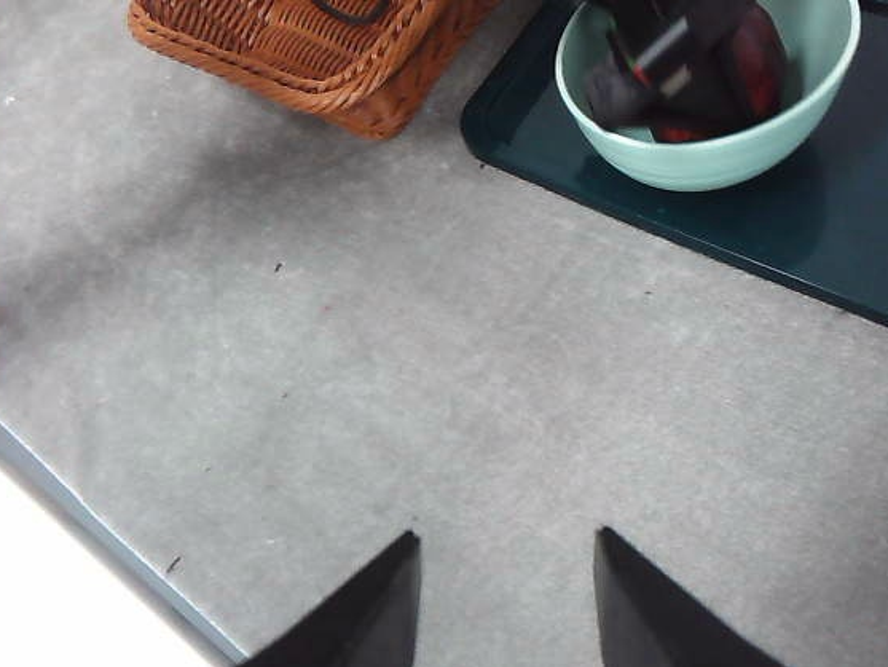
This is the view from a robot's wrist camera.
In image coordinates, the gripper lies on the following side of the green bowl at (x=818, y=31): left.
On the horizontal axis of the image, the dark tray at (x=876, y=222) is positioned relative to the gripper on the right.
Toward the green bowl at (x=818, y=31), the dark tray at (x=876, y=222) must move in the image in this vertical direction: up.
